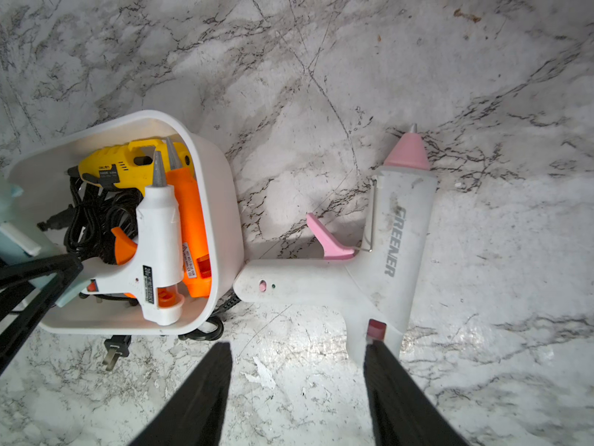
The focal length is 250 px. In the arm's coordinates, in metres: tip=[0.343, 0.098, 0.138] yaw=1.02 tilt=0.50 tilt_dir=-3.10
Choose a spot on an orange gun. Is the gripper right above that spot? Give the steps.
Orange gun: pixel (189, 224)
Where the gripper would land: (337, 282)
Gap right in the image ≈ -0.114 m
Gap up in the image ≈ 0.039 m
Image right, in the arm's axes = (cos(yaw), sin(yaw)) = (cos(1.02), sin(1.02)) = (0.523, 0.852)
Image up, in the arm's axes = (-sin(yaw), cos(yaw)) = (-0.852, 0.523)
Move = gap right × image right + gap up × image up = -0.114 × (0.523, 0.852) + 0.039 × (-0.852, 0.523) = (-0.093, -0.077) m
Target = tip + move = (0.343, 0.098) + (-0.093, -0.077) = (0.250, 0.021) m
Length of the move = √((-0.093)² + (-0.077)²) = 0.121 m
Lined up (within 0.02 m)? 0.121 ≥ 0.02, so no
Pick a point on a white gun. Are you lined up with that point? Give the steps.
White gun: pixel (158, 231)
Where the gripper would land: (337, 282)
Gap right in the image ≈ -0.126 m
Gap up in the image ≈ 0.035 m
Image right, in the arm's axes = (cos(yaw), sin(yaw)) = (cos(1.02), sin(1.02)) = (0.523, 0.852)
Image up, in the arm's axes = (-sin(yaw), cos(yaw)) = (-0.852, 0.523)
Move = gap right × image right + gap up × image up = -0.126 × (0.523, 0.852) + 0.035 × (-0.852, 0.523) = (-0.096, -0.089) m
Target = tip + move = (0.343, 0.098) + (-0.096, -0.089) = (0.247, 0.009) m
Length of the move = √((-0.096)² + (-0.089)²) = 0.131 m
Lined up (within 0.02 m)? 0.131 ≥ 0.02, so no
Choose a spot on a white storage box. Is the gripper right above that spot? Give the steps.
White storage box: pixel (224, 216)
Where the gripper would land: (337, 282)
Gap right in the image ≈ -0.091 m
Gap up in the image ≈ 0.045 m
Image right, in the arm's axes = (cos(yaw), sin(yaw)) = (cos(1.02), sin(1.02)) = (0.523, 0.852)
Image up, in the arm's axes = (-sin(yaw), cos(yaw)) = (-0.852, 0.523)
Move = gap right × image right + gap up × image up = -0.091 × (0.523, 0.852) + 0.045 × (-0.852, 0.523) = (-0.086, -0.054) m
Target = tip + move = (0.343, 0.098) + (-0.086, -0.054) = (0.257, 0.044) m
Length of the move = √((-0.086)² + (-0.054)²) = 0.102 m
Lined up (within 0.02 m)? 0.102 ≥ 0.02, so no
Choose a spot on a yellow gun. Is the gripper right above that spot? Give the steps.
Yellow gun: pixel (116, 166)
Where the gripper would land: (337, 282)
Gap right in the image ≈ -0.196 m
Gap up in the image ≈ 0.085 m
Image right, in the arm's axes = (cos(yaw), sin(yaw)) = (cos(1.02), sin(1.02)) = (0.523, 0.852)
Image up, in the arm's axes = (-sin(yaw), cos(yaw)) = (-0.852, 0.523)
Move = gap right × image right + gap up × image up = -0.196 × (0.523, 0.852) + 0.085 × (-0.852, 0.523) = (-0.175, -0.123) m
Target = tip + move = (0.343, 0.098) + (-0.175, -0.123) = (0.168, -0.025) m
Length of the move = √((-0.175)² + (-0.123)²) = 0.214 m
Lined up (within 0.02 m)? 0.214 ≥ 0.02, so no
